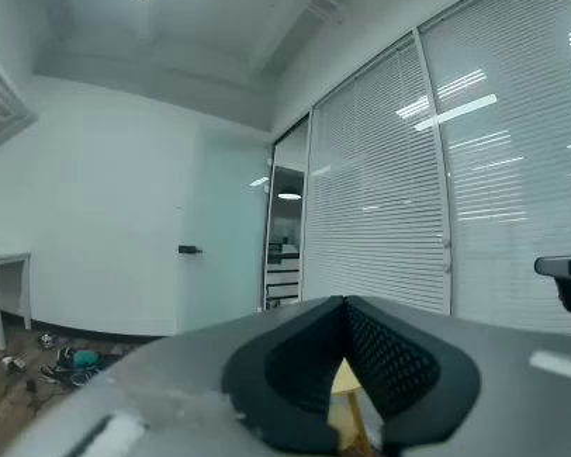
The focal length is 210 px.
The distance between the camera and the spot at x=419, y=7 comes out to 0.65 m.
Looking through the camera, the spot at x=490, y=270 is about 0.58 m away.
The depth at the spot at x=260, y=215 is 2.49 m.
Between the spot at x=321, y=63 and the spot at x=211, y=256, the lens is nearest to the spot at x=321, y=63.
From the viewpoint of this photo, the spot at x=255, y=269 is 2.47 m away.
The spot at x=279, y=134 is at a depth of 2.28 m.
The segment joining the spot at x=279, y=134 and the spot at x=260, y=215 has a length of 0.96 m.
